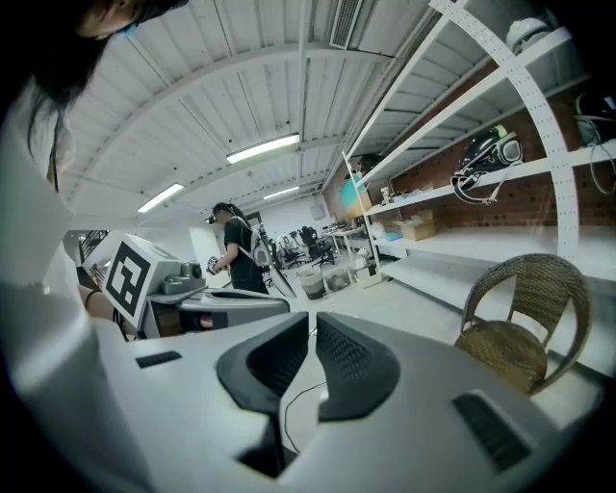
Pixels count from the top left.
Q1. Which is closer to the camera if you compare the spot at (208, 193) and the spot at (310, 297)?
A1. spot at (310, 297)

Q2. Which is closer to the camera if you compare the spot at (356, 201) and the spot at (426, 331)?
A2. spot at (426, 331)

Q3. Which is closer to the camera if you compare the spot at (342, 136) and the spot at (325, 284)?
A3. spot at (325, 284)

Q4. What's the depth of the spot at (211, 138) in this frame? (Unit: m) Leave out the unit.
A4. 1.67

Q5. How far do you reckon the spot at (325, 284) is from the spot at (310, 297)? (Unit: m) Leave out the unit.
A5. 0.33

